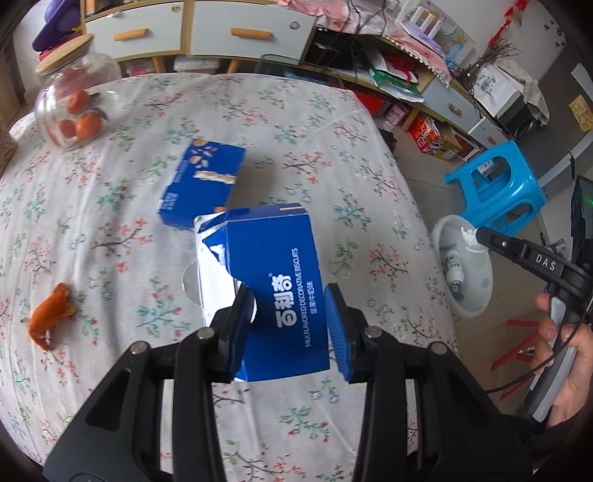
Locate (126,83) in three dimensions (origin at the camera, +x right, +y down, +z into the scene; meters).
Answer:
(-0.257, -0.236, 0.233)

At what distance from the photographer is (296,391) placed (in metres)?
0.159

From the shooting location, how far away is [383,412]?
1.61 inches

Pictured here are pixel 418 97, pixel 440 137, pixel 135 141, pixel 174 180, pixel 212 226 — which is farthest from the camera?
pixel 440 137

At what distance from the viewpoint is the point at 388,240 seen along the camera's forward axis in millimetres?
250

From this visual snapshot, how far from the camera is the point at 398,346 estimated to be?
6.6cm

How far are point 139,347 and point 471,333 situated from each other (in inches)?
41.10

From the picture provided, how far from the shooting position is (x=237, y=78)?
11.70 inches

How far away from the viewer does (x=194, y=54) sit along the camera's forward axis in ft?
1.703

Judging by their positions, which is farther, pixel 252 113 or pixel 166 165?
pixel 252 113

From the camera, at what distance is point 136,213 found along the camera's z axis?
18.2cm

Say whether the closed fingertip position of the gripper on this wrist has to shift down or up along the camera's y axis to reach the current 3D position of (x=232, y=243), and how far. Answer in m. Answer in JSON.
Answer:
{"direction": "up", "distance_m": 0.029}

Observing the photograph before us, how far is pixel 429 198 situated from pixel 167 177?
969 mm

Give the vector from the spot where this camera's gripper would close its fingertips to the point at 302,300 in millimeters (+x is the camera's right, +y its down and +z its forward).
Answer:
(8, -1, -19)

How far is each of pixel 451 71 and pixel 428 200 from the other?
0.787m

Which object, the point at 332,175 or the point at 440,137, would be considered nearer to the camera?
the point at 332,175

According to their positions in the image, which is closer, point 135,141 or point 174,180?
point 174,180

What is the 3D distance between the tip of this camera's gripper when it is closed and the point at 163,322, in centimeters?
11.0

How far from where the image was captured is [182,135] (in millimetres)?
231

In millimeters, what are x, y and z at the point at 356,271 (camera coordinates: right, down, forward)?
(70, 39, 222)

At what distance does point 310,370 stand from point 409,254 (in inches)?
8.02

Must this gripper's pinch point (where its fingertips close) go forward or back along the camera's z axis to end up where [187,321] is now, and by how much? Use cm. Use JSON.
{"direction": "forward", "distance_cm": 3.1}

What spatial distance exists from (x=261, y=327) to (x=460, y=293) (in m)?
0.471

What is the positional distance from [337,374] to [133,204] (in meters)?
0.249

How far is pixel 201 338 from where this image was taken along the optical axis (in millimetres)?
71

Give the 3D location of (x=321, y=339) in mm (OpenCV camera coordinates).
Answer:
(17, 56, 109)

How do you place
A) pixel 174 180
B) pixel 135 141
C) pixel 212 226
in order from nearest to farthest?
1. pixel 212 226
2. pixel 174 180
3. pixel 135 141
